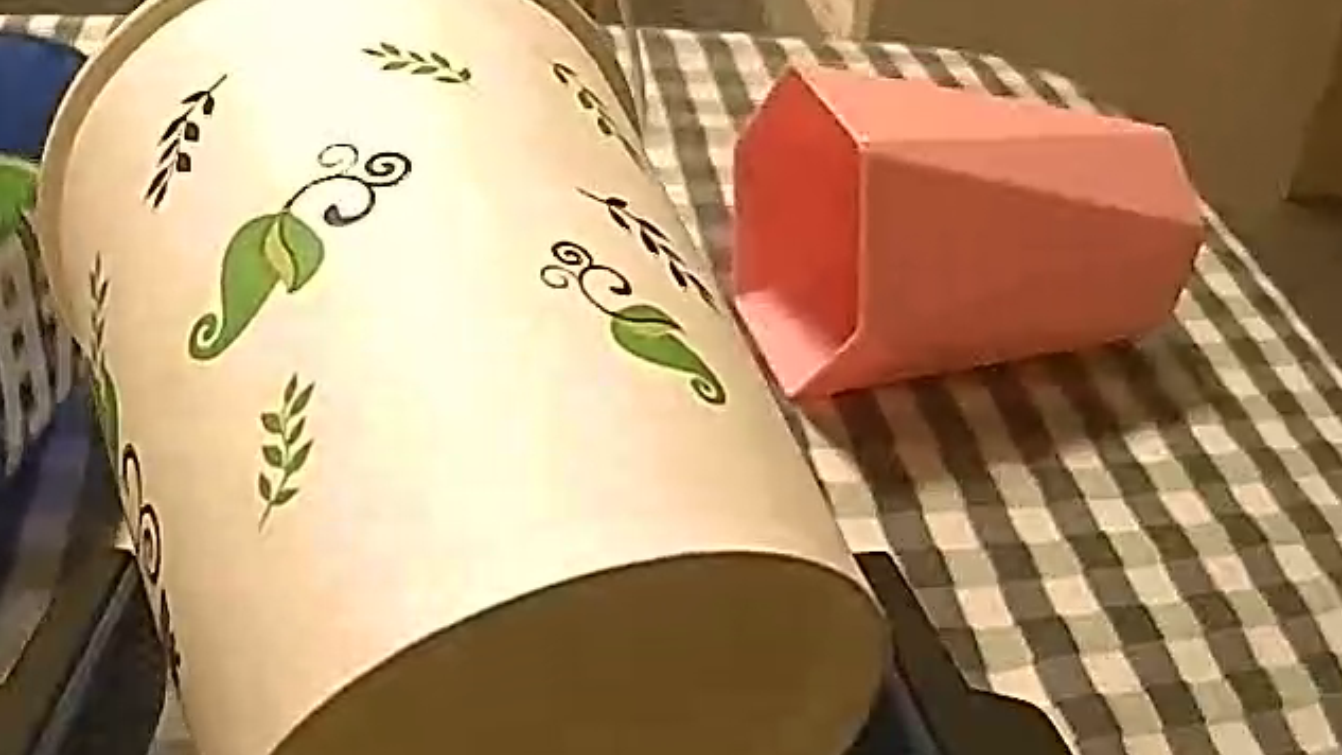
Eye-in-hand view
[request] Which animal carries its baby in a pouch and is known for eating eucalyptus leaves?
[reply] The koala
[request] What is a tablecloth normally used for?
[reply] It is used to cover and protect a table.
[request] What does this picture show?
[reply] A cream paper tub with a leaf pattern and a pink angular cup lying on its side are on a table with a checked cloth.
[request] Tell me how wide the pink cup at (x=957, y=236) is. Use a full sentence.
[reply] The pink cup at (x=957, y=236) is approximately 5.9 centimeters in width.
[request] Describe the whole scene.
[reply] A cream container printed with green leaves and dark curls fills much of the view, tilted so that its base faces the camera. To its right, a pink faceted cup lies on its side on a dark and white checked tablecloth. Parts of blue, green and white items show at the left edge, and dark gripper parts are visible near the bottom.
